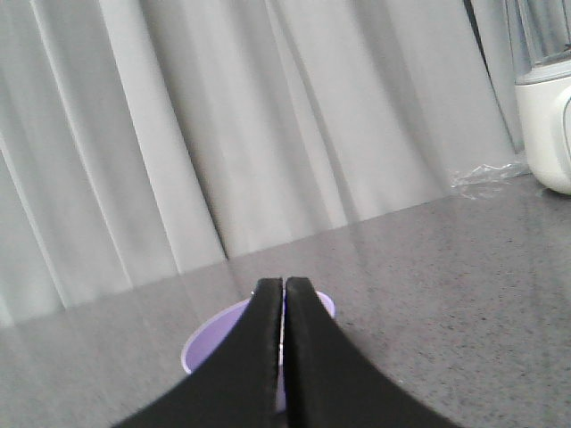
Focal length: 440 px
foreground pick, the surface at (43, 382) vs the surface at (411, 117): The surface at (43, 382).
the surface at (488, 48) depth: 29.2 in.
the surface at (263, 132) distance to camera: 31.2 in.
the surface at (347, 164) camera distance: 31.8 in.
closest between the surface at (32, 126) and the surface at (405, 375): The surface at (405, 375).
